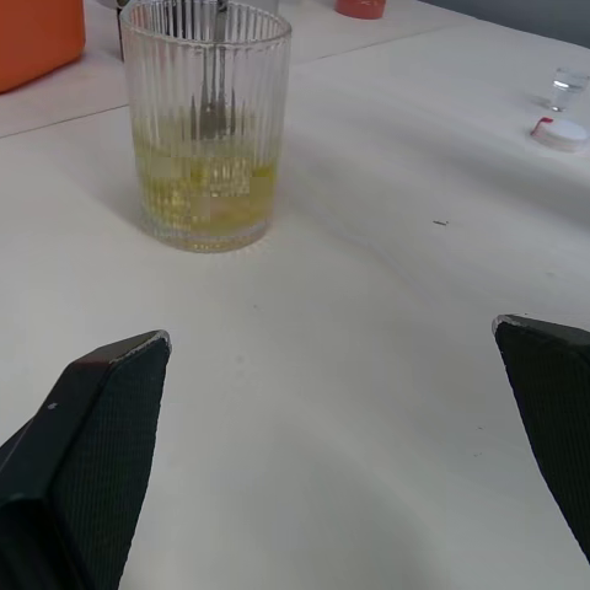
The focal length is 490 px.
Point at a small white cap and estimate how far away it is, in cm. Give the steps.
Pixel: (557, 134)
Opposite edges: (536, 126), (586, 143)
Apparent size = √((586 - 536)² + (143 - 126)²) = 53 px
Physical size ≈ 3.8 cm
Distance = focal length × physical size / apparent size = 490 × 3.8 / 53 = 35.1 cm
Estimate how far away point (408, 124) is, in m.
0.369
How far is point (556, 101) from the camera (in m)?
0.424
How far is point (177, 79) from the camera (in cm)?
18.0
